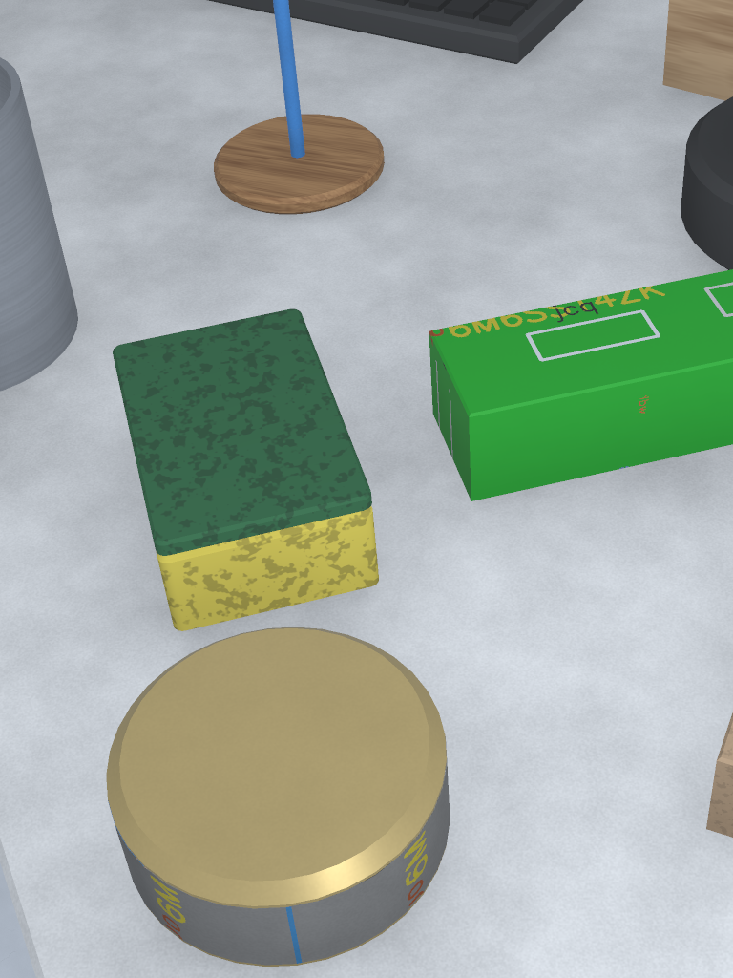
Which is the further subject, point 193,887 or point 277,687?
point 277,687

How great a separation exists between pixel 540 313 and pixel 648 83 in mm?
234

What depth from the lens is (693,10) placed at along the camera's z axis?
63.3cm

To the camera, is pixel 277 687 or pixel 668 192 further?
pixel 668 192

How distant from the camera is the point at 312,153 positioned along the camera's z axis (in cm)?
62.6

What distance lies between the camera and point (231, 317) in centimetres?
55.7

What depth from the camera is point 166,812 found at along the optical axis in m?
0.351

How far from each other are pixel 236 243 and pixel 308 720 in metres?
0.277

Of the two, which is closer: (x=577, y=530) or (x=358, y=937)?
(x=358, y=937)

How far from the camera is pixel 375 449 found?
495mm

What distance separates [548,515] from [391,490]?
0.052m

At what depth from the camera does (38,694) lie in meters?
0.427

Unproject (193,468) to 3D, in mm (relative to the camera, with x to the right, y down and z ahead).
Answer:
(-51, -6, 435)

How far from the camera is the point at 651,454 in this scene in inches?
18.80

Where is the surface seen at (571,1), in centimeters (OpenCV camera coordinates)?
(10.0, -23.8, 71.6)

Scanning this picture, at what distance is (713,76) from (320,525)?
1.106 feet

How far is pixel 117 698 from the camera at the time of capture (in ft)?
1.389
